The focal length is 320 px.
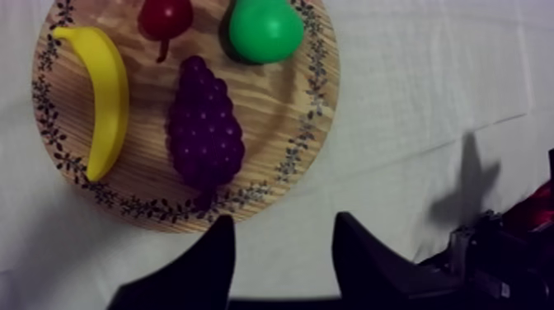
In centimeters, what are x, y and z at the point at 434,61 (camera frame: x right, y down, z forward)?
(21.3, -13.0, 38.0)

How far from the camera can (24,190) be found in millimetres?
266

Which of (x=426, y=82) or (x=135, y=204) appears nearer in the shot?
(x=135, y=204)

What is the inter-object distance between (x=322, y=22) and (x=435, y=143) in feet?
0.731

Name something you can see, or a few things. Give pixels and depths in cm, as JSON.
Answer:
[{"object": "wooden board", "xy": [319, 108], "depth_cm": 33.1}]

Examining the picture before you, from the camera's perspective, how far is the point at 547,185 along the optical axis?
0.514m

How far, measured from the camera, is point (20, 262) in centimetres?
27.0

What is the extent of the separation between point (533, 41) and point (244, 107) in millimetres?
595

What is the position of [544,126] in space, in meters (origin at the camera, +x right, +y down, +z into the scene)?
(0.559, -0.065, 0.489)

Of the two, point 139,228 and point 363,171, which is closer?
point 139,228

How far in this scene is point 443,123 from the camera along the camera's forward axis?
396mm

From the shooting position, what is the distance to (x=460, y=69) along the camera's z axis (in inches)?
15.61

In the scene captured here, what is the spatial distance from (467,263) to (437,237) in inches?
2.70

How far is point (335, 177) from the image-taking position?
359 millimetres

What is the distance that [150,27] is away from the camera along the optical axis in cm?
25.3

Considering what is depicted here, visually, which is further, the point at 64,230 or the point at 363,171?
the point at 363,171

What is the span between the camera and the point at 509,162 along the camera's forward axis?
0.457 m

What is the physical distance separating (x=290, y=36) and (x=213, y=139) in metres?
0.112
